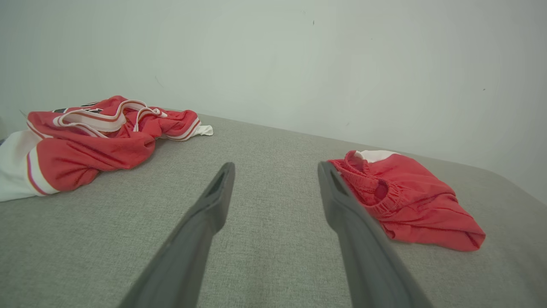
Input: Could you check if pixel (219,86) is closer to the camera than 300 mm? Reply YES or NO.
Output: NO
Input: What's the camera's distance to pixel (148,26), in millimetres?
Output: Looks like 525 mm.
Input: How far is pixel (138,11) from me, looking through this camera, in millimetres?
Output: It's about 509 mm away.
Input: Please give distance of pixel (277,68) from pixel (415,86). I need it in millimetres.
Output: Just about 410 mm.
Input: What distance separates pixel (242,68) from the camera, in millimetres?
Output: Looks like 577 mm.
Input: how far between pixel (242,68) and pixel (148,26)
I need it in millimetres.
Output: Estimated: 263 mm.
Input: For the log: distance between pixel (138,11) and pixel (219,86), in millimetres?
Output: It comes to 267 mm.
